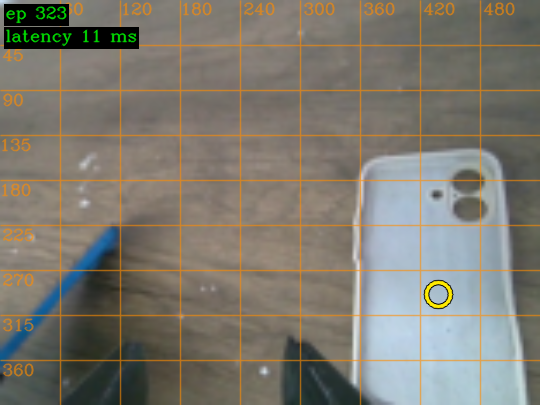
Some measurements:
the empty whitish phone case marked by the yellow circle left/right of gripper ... right
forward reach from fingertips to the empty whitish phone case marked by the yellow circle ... 113 mm
